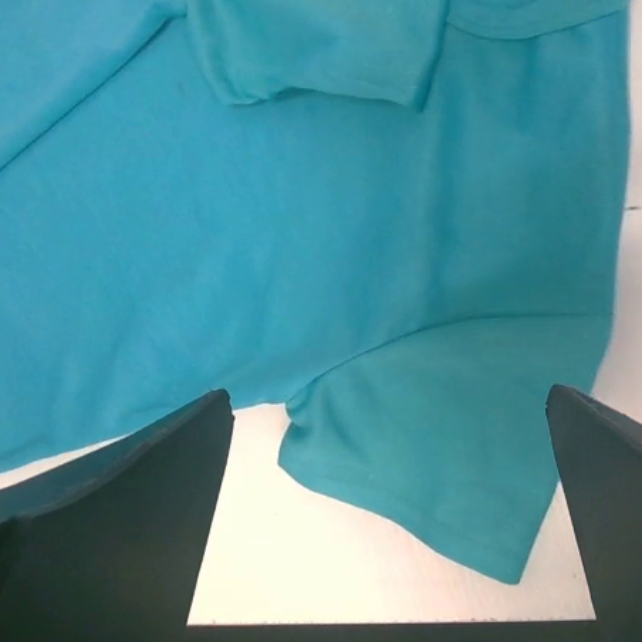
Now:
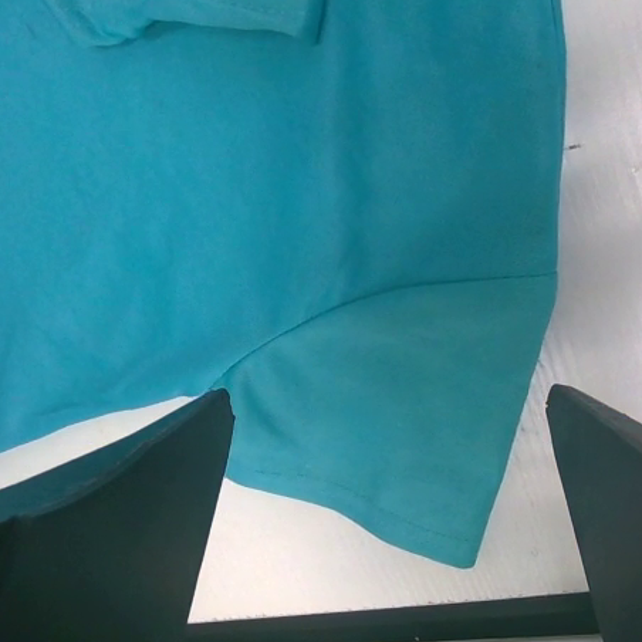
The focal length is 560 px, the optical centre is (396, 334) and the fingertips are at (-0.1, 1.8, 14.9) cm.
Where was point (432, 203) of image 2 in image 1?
[506, 248]
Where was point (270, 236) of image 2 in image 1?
[361, 267]
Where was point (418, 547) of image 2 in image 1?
[468, 560]
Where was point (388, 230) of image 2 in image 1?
[466, 268]
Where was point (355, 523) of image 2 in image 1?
[410, 533]
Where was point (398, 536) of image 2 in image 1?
[450, 548]
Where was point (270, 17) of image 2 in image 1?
[386, 90]
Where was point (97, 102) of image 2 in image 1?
[227, 149]
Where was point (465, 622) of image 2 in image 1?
out of view
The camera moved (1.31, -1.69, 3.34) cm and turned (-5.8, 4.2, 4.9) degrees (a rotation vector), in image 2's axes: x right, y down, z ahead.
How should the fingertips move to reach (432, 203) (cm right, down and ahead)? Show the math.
Match in image 1: (506, 248)
Lens distortion: small
Without the rotation = (506, 248) rotated by (5.8, -4.2, -4.9) degrees = (456, 183)
Disparity in x = 456 - 432 = 24 px
Pixels from centre = 456 - 396 = 60 px
Depth = (focal length * move right - pixels from centre * move ahead) / disparity = (560 * 1.31 - 60 * 3.34) / 24 = (733.6 - 200.4) / 24 = 533.2 / 24 = 22.2 cm
Right of the camera = (x - centre x) * depth / focal length = (432 - 396) * 22.2 / 560 = 1.4 cm
Down from the camera = (y - centre y) * depth / focal length = (203 - 334) * 22.2 / 560 = -5.2 cm
Offset = (right, down, depth) - fingertips = (1.4, -5.2, 22.2) - (-0.1, 1.8, 14.9) = (1.5, -7.0, 7.3) cm
Is that point where the fingertips would close? no
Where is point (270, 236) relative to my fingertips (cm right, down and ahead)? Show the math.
Match in image 1: (361, 267)
Lens distortion: small
Without the rotation = (361, 267) rotated by (5.8, -4.2, -4.9) degrees = (310, 213)
Disparity in x = 310 - 270 = 40 px
Pixels from centre = 310 - 396 = -86 px
Depth = (focal length * move right - pixels from centre * move ahead) / disparity = (560 * 1.31 - (-86) * 3.34) / 40 = (733.6 - (-287.24)) / 40 = 1020.84 / 40 = 25.5 cm
Right of the camera = (x - centre x) * depth / focal length = (270 - 396) * 25.5 / 560 = -5.7 cm
Down from the camera = (y - centre y) * depth / focal length = (236 - 334) * 25.5 / 560 = -4.5 cm
Offset = (right, down, depth) - fingertips = (-5.7, -4.5, 25.5) - (-0.1, 1.8, 14.9) = (-5.6, -6.3, 10.6) cm
Is that point where the fingertips would close? no
